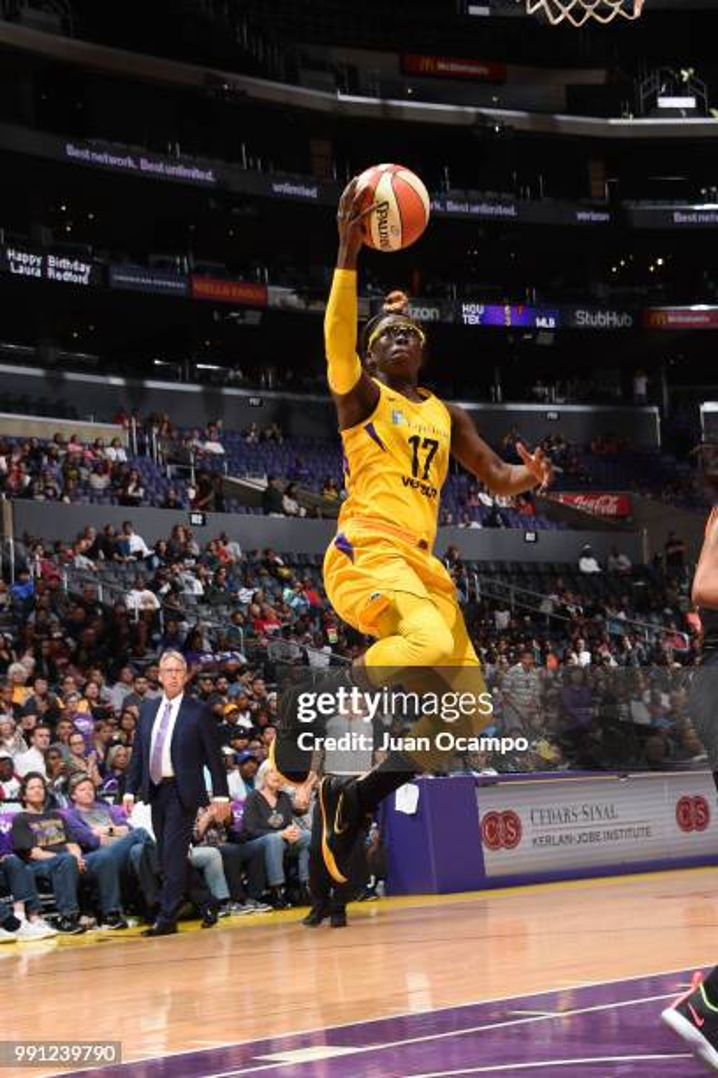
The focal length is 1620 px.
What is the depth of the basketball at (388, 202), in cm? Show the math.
Edge pixels: (393, 164), (393, 252)
True size: about 35.9 cm
Size in pixels = 252 - 164 = 88 px
Distance = focal length * true size / size in pixels = 1620 * 35.9 / 88 = 660.9 cm
